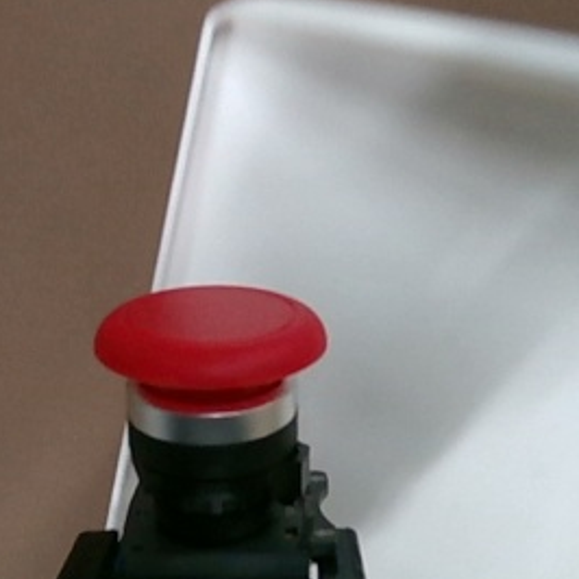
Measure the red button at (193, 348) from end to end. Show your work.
Actual size ~ 3.9 cm
Opposite edges: (94, 348), (325, 348)
Size in pixels = 325 - 94 = 231 px
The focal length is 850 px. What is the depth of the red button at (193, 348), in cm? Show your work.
Distance from the camera = focal length * actual size / size in pixels = 850 * 3.9 / 231 = 14.4 cm
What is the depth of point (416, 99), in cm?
25.7
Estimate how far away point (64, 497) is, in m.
0.359
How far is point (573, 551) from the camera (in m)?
0.265
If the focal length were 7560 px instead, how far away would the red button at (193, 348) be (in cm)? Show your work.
Distance from the camera = focal length * actual size / size in pixels = 7560 * 3.9 / 231 = 127.6 cm
